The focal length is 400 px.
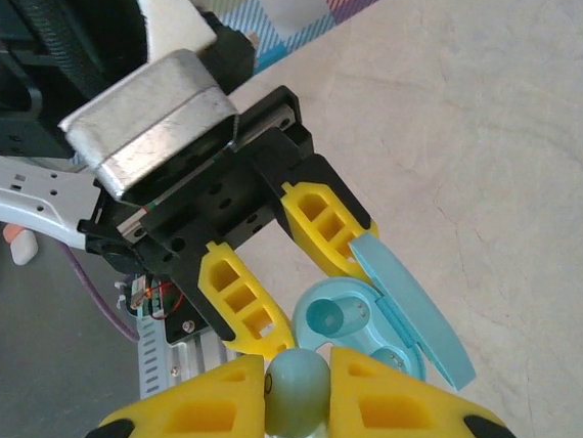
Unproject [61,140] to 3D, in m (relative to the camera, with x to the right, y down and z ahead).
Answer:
(-0.105, -0.036, 0.183)

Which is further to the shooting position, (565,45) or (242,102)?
(242,102)

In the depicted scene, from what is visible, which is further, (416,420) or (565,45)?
(565,45)

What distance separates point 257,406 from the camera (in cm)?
6.7

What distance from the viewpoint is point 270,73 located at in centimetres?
60.5

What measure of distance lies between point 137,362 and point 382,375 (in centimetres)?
46.3

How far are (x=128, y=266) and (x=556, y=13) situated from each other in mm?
533

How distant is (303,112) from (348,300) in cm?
41.4

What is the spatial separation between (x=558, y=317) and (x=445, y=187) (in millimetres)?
151

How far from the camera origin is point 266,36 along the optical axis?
0.632 metres

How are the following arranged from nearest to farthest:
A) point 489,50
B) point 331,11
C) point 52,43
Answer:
point 52,43 < point 489,50 < point 331,11

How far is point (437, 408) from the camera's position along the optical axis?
0.065 meters

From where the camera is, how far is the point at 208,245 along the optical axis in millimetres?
159

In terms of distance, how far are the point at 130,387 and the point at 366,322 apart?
40.5 centimetres

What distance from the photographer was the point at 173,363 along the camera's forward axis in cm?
44.6

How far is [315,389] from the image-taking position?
8.0cm

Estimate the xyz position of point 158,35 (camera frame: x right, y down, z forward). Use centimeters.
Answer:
(-3.8, -5.3, 11.5)

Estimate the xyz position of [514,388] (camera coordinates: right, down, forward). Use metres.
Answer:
(0.171, 0.129, 0.303)

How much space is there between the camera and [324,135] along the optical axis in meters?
0.502

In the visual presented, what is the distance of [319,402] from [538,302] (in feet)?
1.022

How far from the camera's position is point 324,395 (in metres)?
0.080

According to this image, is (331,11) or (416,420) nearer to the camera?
(416,420)

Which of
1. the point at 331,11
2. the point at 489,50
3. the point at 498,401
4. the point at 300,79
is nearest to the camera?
the point at 498,401
